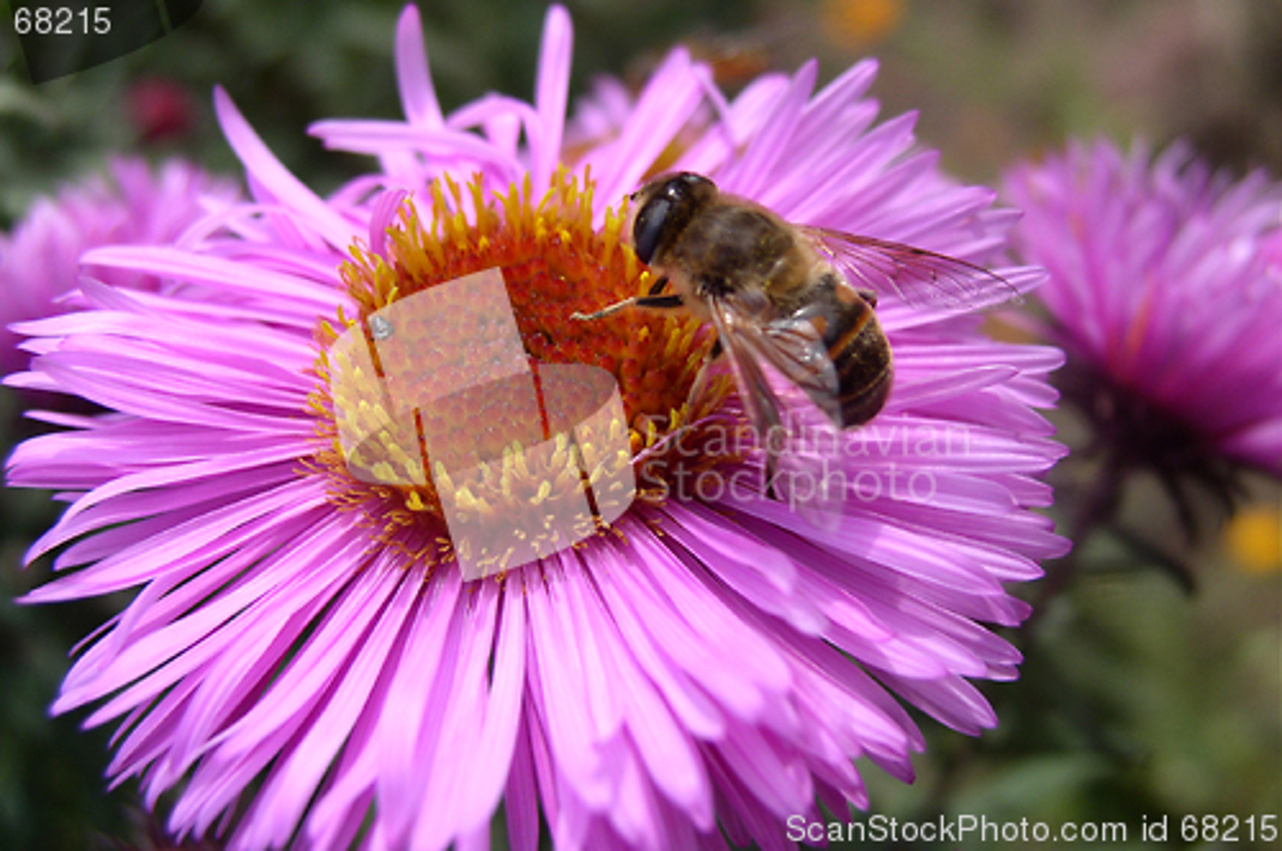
(1) I'd like the distance from the camera to the bee. Round it.
Solution: ~2 in.
